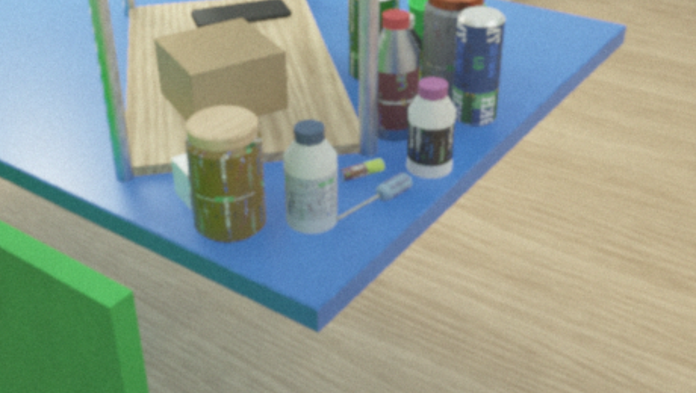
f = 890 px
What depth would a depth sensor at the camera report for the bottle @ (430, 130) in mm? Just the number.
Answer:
951
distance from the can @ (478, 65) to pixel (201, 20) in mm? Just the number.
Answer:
477
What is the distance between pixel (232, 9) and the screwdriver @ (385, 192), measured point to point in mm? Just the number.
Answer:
546
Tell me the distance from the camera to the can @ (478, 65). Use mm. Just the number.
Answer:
1030
